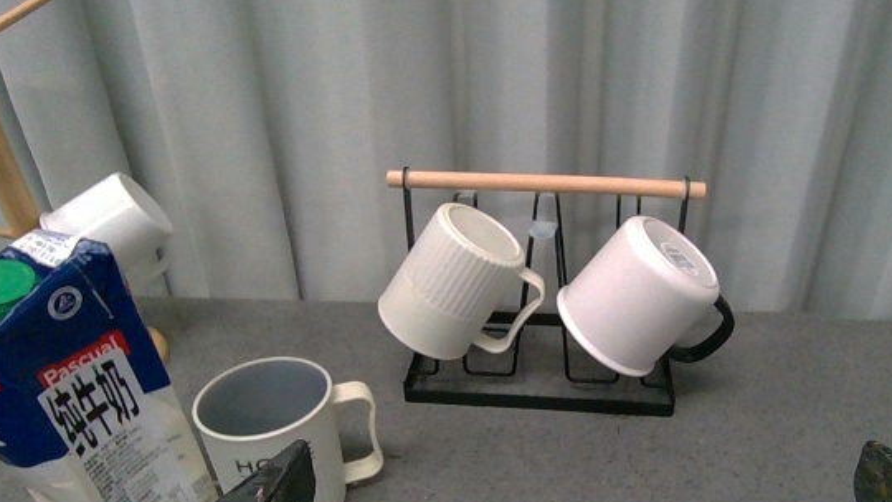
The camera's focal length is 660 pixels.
What is the lateral distance, with direction, from the gripper tips to the milk located at <93, 410>? Measure in meters. left by 0.218
how far forward along the approach axis is the milk located at <93, 410> relative to the finger tips
Measure in meters. Digits only. 0.178
